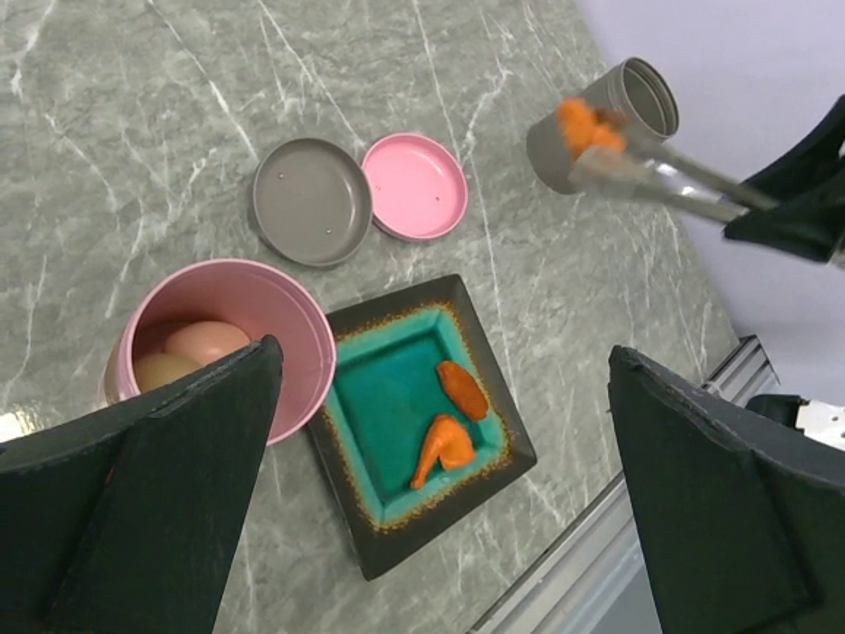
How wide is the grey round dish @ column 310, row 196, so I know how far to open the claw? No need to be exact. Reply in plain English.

The span of the grey round dish @ column 310, row 196 from edge to edge is 11 centimetres.

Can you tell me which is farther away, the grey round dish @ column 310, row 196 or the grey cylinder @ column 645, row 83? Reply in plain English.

Between the grey round dish @ column 310, row 196 and the grey cylinder @ column 645, row 83, the more distant from the lens is the grey cylinder.

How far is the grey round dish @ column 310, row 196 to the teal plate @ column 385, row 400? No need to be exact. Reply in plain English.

The grey round dish @ column 310, row 196 and the teal plate @ column 385, row 400 sit about 19 centimetres from each other.

